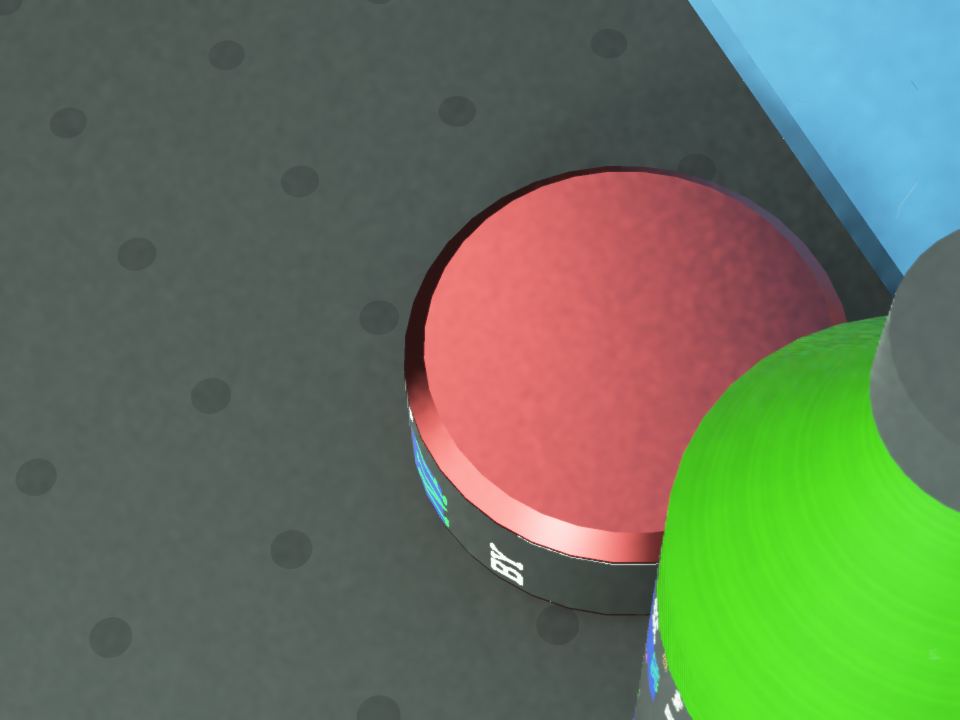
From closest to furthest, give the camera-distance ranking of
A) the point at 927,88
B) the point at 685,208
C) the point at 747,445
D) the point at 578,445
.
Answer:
the point at 747,445
the point at 578,445
the point at 685,208
the point at 927,88

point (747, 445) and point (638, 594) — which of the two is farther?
point (638, 594)

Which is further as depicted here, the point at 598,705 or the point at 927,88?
the point at 927,88

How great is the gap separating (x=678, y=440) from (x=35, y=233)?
0.15 meters

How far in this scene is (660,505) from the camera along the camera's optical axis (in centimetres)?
35.5

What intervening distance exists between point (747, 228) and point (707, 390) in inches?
1.43

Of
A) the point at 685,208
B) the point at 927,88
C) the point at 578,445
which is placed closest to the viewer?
the point at 578,445

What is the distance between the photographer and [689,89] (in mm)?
441

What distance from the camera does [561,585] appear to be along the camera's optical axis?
0.37 metres

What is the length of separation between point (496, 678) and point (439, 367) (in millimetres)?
61

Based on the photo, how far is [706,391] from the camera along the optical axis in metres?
0.37

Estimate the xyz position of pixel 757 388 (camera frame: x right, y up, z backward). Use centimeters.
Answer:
(3.5, -0.4, -25.3)

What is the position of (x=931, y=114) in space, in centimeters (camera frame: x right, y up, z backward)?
(9.7, 5.3, -42.4)

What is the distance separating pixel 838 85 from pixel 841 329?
0.18 metres

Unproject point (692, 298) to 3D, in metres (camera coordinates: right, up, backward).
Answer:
(0.040, 0.012, -0.375)

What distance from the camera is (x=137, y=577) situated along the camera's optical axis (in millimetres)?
388

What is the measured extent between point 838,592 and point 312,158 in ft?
0.77

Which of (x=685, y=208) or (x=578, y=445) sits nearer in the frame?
(x=578, y=445)

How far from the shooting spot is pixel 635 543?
35.3 centimetres

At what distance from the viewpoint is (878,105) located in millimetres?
425

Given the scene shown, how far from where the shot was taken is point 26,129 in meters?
0.44

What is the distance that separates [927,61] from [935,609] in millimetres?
235

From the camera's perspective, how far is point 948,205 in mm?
413
